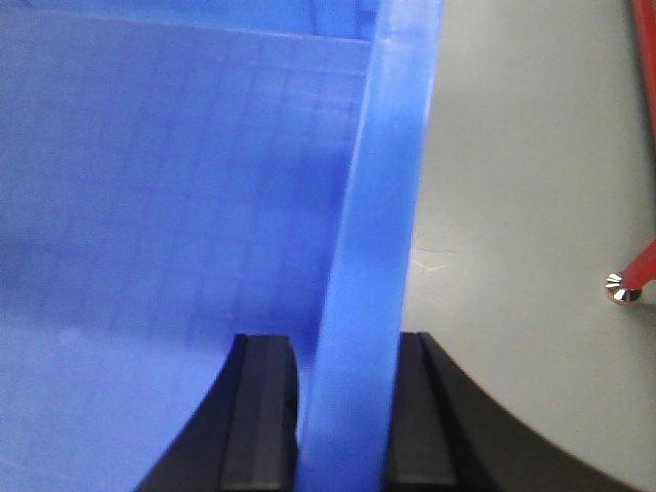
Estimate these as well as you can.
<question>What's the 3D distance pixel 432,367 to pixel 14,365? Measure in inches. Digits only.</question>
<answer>9.7</answer>
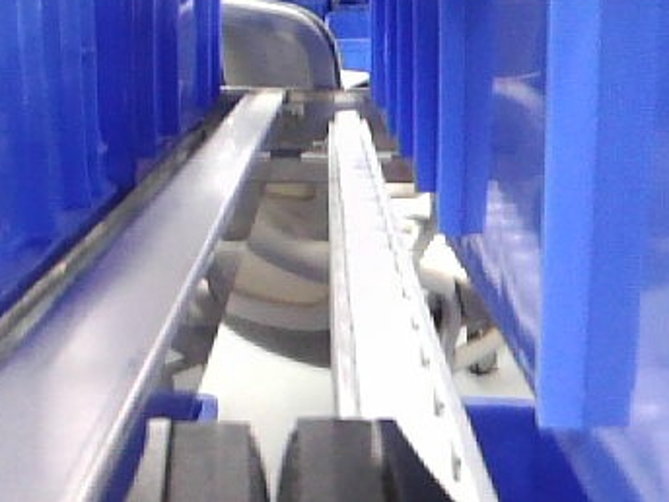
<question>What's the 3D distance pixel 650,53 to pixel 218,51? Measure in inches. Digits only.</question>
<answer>29.5</answer>
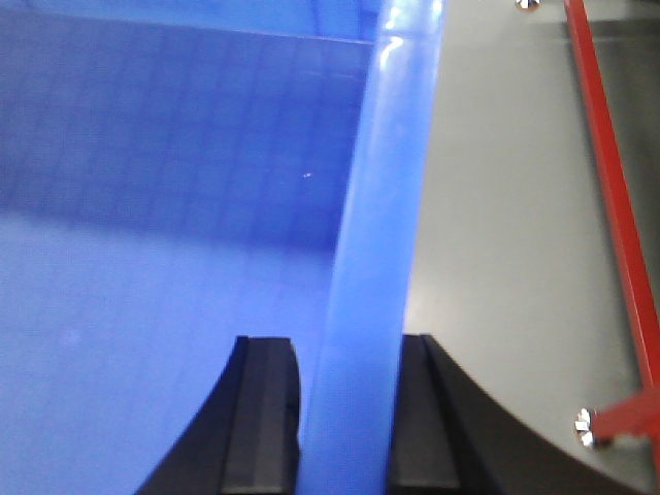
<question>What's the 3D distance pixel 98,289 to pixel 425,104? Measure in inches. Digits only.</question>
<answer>8.0</answer>
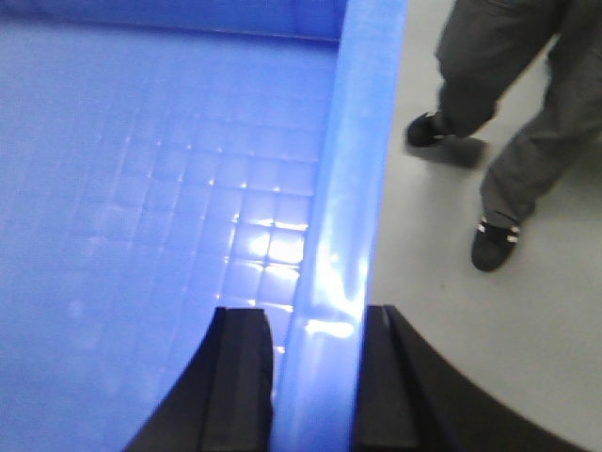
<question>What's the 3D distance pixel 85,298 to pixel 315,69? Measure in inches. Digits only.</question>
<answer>7.7</answer>
